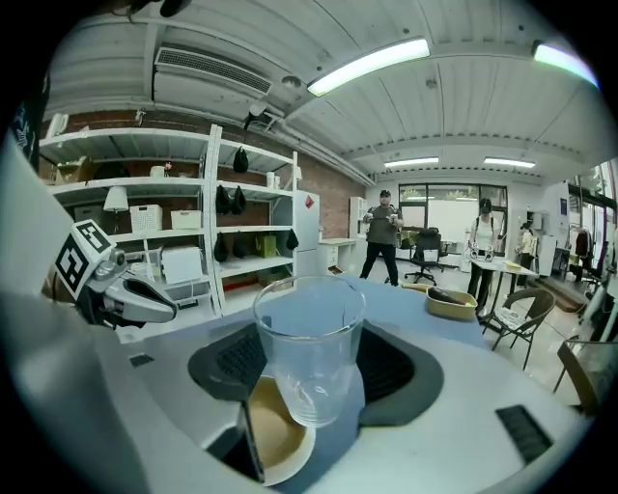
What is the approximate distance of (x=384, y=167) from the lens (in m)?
3.778

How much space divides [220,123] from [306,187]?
5.992ft

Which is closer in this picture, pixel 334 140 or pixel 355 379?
pixel 355 379

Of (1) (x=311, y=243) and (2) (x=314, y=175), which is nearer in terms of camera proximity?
(1) (x=311, y=243)

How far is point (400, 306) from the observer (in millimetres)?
429

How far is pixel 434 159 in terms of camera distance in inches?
85.51

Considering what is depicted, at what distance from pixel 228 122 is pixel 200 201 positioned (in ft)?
3.806

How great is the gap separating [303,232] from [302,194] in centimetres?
51.7

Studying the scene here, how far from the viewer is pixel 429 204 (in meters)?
3.712

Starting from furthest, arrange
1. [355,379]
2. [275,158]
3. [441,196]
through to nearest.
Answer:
[441,196], [275,158], [355,379]

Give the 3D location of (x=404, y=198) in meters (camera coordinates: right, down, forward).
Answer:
(3.055, -1.657, 4.206)

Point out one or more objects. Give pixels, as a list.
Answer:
- bowl (272, 428)

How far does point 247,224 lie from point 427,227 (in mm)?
4925

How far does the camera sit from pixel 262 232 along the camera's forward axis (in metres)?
2.170

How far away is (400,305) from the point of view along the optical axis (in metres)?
0.435

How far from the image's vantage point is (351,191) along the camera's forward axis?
13.403 ft

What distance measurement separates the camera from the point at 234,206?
1209 mm

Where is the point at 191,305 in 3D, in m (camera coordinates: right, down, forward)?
(-0.989, 0.471, 0.963)
